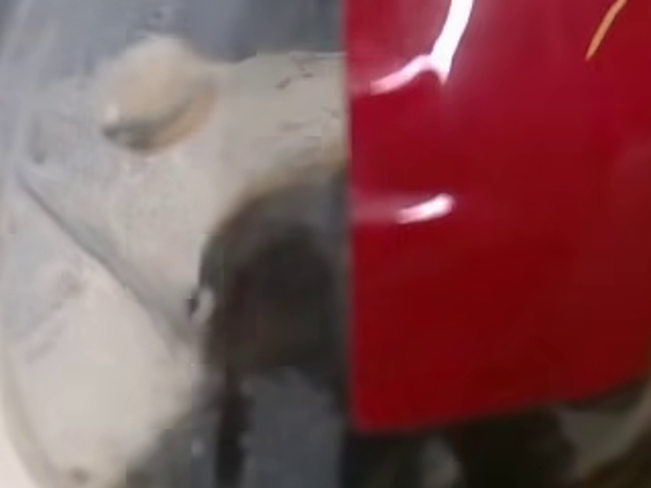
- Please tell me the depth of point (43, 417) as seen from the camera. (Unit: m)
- 0.117 meters.
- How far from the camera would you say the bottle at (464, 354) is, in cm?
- 9.7 centimeters.
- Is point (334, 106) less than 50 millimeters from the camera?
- Nope.
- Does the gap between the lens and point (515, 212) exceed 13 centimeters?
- Nope.
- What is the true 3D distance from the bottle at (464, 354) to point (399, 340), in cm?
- 0.8 centimeters.
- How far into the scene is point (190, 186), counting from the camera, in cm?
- 10.7 centimeters.
